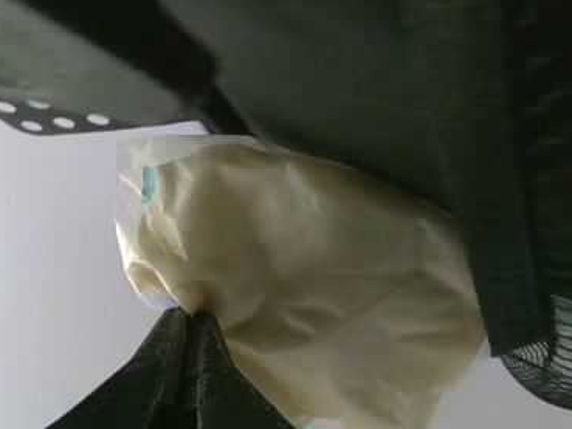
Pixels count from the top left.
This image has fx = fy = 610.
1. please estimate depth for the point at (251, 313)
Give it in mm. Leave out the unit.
144
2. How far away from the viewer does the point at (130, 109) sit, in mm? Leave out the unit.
66
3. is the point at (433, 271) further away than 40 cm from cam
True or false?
false
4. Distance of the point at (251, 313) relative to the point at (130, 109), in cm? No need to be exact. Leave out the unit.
9
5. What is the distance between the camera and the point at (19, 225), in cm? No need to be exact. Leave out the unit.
61
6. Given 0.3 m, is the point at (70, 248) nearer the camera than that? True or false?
false
